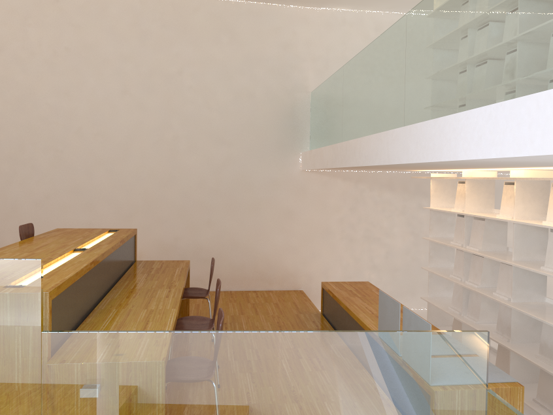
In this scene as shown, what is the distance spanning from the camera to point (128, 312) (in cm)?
362

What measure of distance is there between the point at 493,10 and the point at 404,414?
1.87 meters

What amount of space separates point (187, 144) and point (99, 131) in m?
1.07

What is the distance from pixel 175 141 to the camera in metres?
7.21

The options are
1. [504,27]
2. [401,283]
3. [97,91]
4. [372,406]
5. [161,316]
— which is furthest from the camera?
[401,283]

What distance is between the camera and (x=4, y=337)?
2.56 metres

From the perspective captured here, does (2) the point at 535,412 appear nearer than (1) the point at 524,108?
No

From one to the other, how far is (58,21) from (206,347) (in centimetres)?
571

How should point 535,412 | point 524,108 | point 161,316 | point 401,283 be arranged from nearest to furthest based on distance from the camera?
point 524,108, point 161,316, point 535,412, point 401,283

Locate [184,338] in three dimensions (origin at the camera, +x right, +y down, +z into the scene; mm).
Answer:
(-408, 581, 2588)

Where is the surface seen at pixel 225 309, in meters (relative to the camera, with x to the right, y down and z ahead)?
(-0.55, 1.11, 6.36)

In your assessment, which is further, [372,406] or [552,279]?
[552,279]

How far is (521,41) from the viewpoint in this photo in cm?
233

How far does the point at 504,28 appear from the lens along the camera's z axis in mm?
2461

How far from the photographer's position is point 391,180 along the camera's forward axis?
24.8 feet

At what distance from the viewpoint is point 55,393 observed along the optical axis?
8.47 feet

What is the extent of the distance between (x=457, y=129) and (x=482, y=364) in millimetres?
1091

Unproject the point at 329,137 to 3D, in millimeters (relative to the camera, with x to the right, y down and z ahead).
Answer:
(569, -746, 6156)

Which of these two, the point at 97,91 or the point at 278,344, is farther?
the point at 97,91

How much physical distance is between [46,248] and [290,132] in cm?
384

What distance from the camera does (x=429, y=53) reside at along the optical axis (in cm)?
333

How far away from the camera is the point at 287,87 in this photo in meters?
7.33

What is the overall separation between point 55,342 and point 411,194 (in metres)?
5.77
